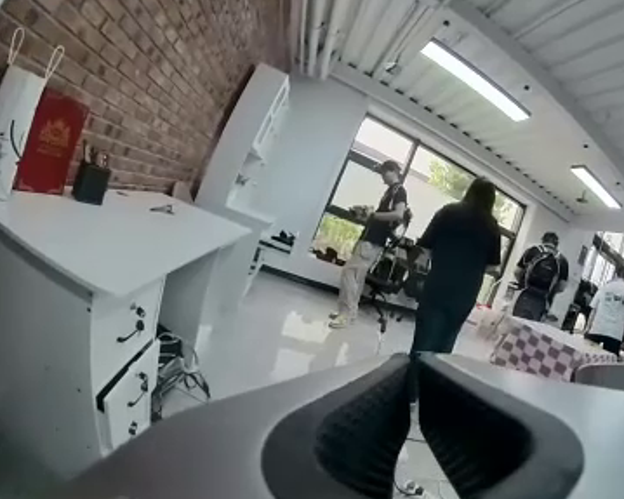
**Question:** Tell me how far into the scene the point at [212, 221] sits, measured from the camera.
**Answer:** about 138.6 cm

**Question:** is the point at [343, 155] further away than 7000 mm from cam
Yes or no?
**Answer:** no

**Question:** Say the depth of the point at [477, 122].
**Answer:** about 275.8 cm

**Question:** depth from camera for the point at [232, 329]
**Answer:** about 191.2 cm

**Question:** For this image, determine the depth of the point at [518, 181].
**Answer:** about 333.5 cm

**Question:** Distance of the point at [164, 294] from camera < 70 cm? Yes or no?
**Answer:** no

